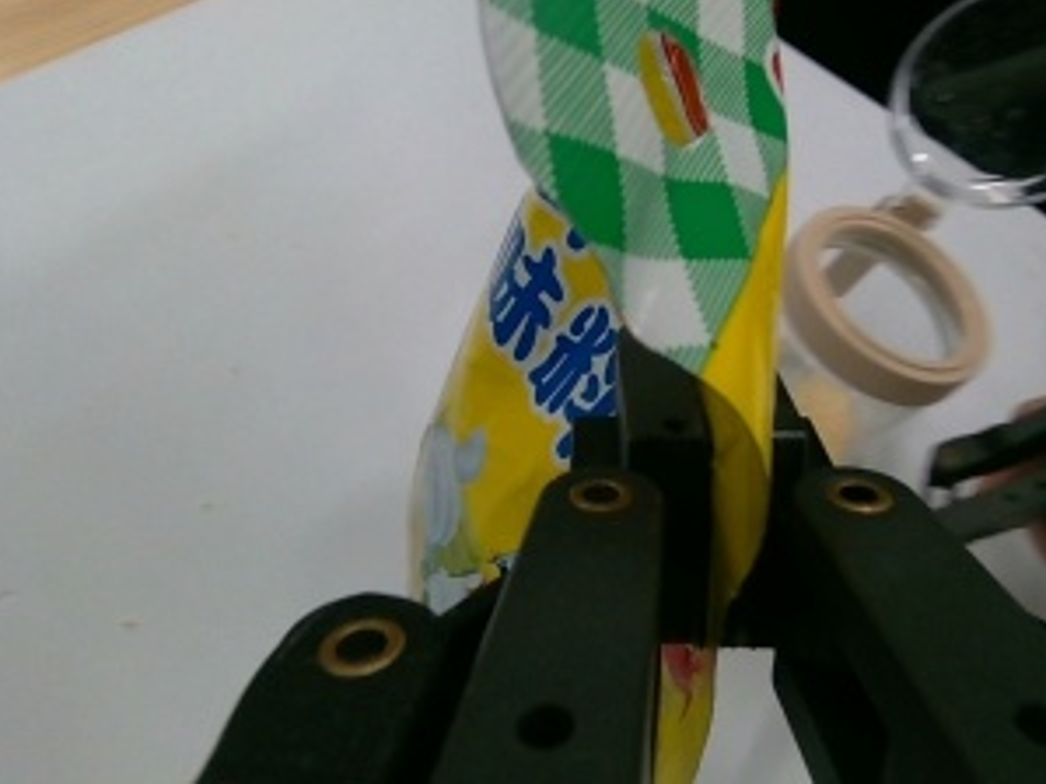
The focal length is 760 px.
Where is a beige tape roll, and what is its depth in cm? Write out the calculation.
Pixel: (897, 376)
Endpoints: (802, 229), (956, 382)
Size in the image = sqrt((956 - 802)^2 + (382 - 229)^2) = 217 px
Real size: about 7.4 cm
Distance = focal length * real size / size in the image = 760 * 7.4 / 217 = 25.9 cm
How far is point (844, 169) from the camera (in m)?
0.466
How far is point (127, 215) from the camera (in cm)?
28.7
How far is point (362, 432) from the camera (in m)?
0.273
